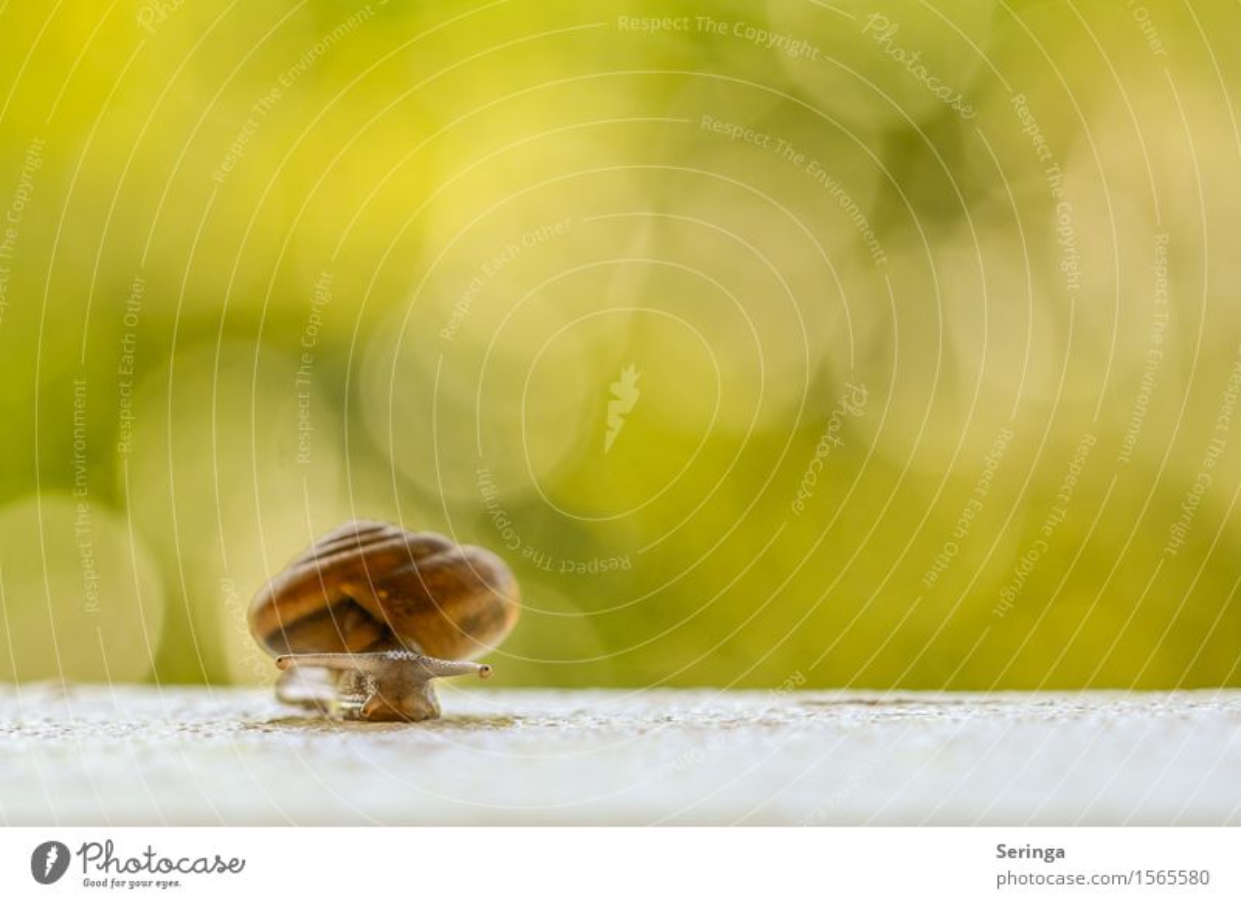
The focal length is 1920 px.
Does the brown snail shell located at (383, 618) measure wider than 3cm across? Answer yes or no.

no

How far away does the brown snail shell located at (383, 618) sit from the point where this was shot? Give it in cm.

13.8cm

